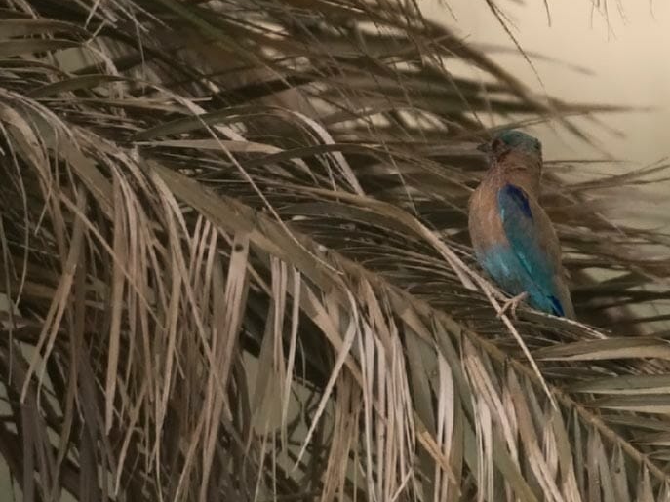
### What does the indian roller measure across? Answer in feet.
~0.3ft

